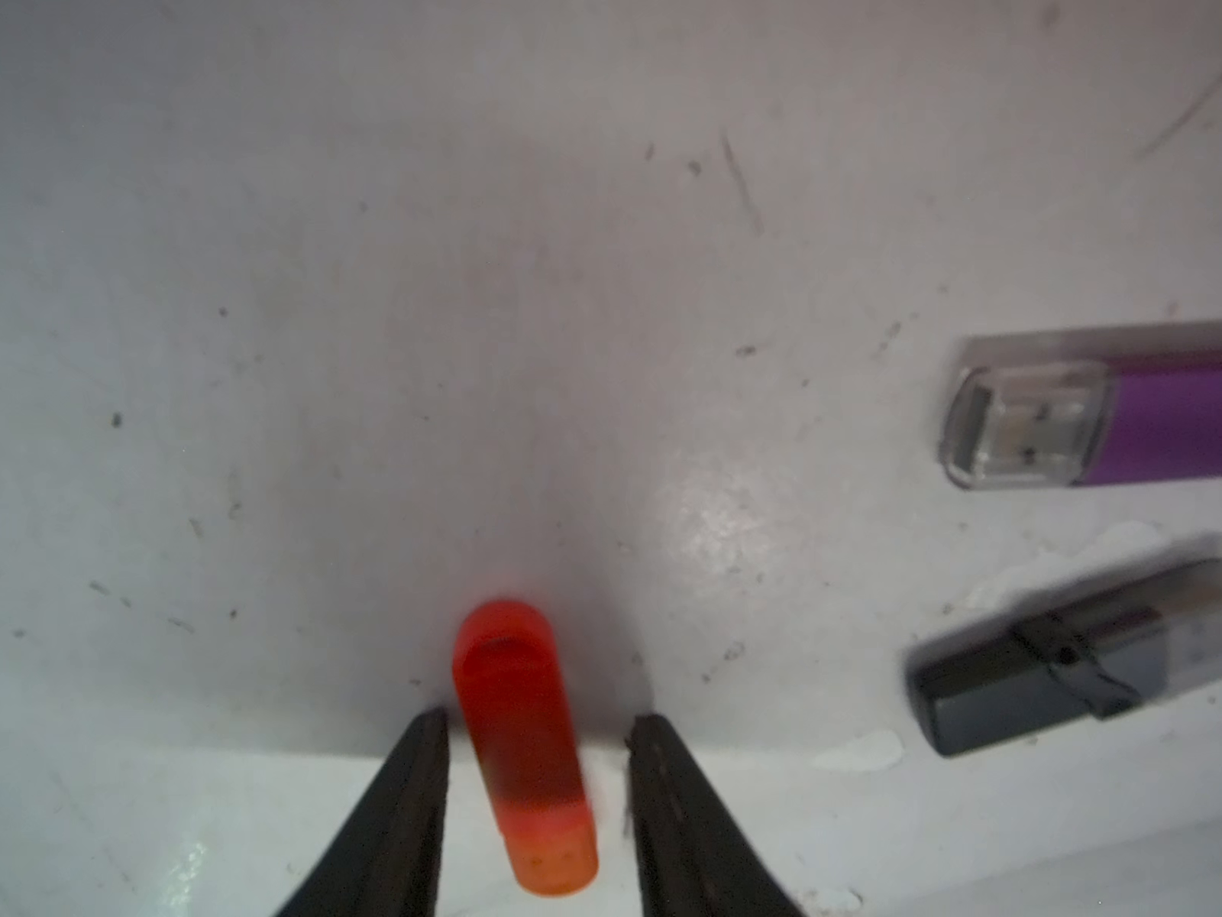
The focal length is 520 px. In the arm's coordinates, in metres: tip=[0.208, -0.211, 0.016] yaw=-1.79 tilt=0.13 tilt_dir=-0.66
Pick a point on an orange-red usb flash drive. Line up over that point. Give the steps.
Orange-red usb flash drive: at (519, 738)
Going straight down, the gripper lands at: (550, 743)
Error right in the picture ~ -0.005 m
Error up in the picture ~ 0.010 m
Picture right, in the arm's axes = (cos(yaw), sin(yaw)) = (cos(-1.79), sin(-1.79)) = (-0.217, -0.976)
Picture up, in the arm's axes = (-sin(yaw), cos(yaw)) = (0.976, -0.217)
Move = error right * picture right + error up * picture up = -0.005 * (-0.217, -0.976) + 0.010 * (0.976, -0.217) = (0.011, 0.003) m
Goal = tip + move = (0.208, -0.211) + (0.011, 0.003) = (0.219, -0.208) m
Length of the move = sqrt(0.011**2 + 0.003**2) = 0.011 m
Already lined up (within 0.02 m)? 0.011 < 0.02, so yes
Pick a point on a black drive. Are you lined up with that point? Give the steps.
Black drive: at (1064, 675)
Going straight down, the gripper lands at: (550, 743)
Error right in the picture ~ 0.084 m
Error up in the picture ~ 0.018 m
Picture right, in the arm's axes = (cos(yaw), sin(yaw)) = (cos(-1.79), sin(-1.79)) = (-0.217, -0.976)
Picture up, in the arm's axes = (-sin(yaw), cos(yaw)) = (0.976, -0.217)
Move = error right * picture right + error up * picture up = 0.084 * (-0.217, -0.976) + 0.018 * (0.976, -0.217) = (-0.001, -0.086) m
Goal = tip + move = (0.208, -0.211) + (-0.001, -0.086) = (0.207, -0.297) m
Length of the move = sqrt((-0.001)**2 + (-0.086)**2) = 0.086 m
Lined up (within 0.02 m)? 0.086 >= 0.02, so no
